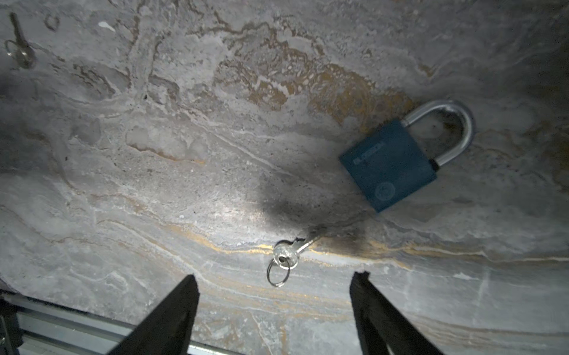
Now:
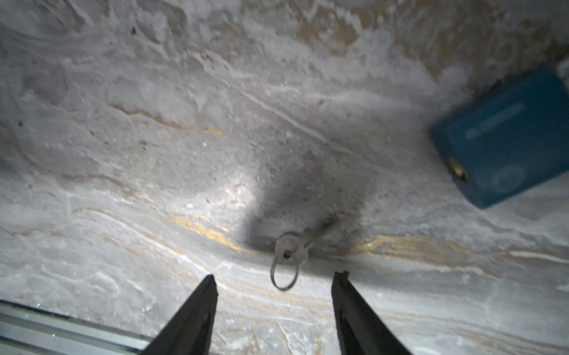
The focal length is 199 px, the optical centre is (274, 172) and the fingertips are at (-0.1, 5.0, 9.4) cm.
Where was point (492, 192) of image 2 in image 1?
[377, 200]
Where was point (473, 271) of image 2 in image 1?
[390, 264]
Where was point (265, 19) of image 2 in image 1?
[228, 89]
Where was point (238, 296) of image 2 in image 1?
[219, 289]
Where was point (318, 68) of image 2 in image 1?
[264, 119]
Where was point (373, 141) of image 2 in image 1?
[305, 166]
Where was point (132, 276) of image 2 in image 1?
[138, 275]
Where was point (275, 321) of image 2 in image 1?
[248, 311]
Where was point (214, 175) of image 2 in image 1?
[198, 192]
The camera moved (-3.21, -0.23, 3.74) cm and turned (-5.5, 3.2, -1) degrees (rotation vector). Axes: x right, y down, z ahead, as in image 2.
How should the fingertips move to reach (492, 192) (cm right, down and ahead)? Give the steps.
Match in image 1: (377, 200)
Lens distortion: small
Corrected for the turn = (377, 200) rotated by (5.5, -3.2, 1) degrees = (362, 182)
Disparity in x = 362 - 492 = -130 px
Pixels from centre = 362 - 274 = 88 px
Depth = (focal length × move right - pixels from centre × move ahead) / disparity = (199 × (-3.21) - 88 × 3.74) / (-130) = (-638.79 - 329.12) / (-130) = -967.91 / (-130) = 7.4 cm
Right of the camera = (x - centre x) × depth / focal length = (492 - 274) × 7.4 / 199 = 8.1 cm
Down from the camera = (y - centre y) × depth / focal length = (192 - 172) × 7.4 / 199 = 0.7 cm
Offset = (right, down, depth) - fingertips = (8.1, 0.7, 7.4) - (-0.1, 5.0, 9.4) = (8.2, -4.3, -2.0) cm
Would the fingertips close on that exact spot? no
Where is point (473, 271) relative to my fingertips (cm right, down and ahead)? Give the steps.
Match in image 1: (390, 264)
Lens distortion: small
Corrected for the turn = (390, 264) rotated by (5.5, -3.2, 1) degrees = (370, 241)
Disparity in x = 370 - 473 = -103 px
Pixels from centre = 370 - 274 = 96 px
Depth = (focal length × move right - pixels from centre × move ahead) / disparity = (199 × (-3.21) - 96 × 3.74) / (-103) = (-638.79 - 359.04) / (-103) = -997.83 / (-103) = 9.7 cm
Right of the camera ≈ 9.7 cm
Down from the camera ≈ 4.5 cm
Offset = (right, down, depth) - fingertips = (9.7, 4.5, 9.7) - (-0.1, 5.0, 9.4) = (9.8, -0.5, 0.3) cm
Would the fingertips close on that exact spot? no
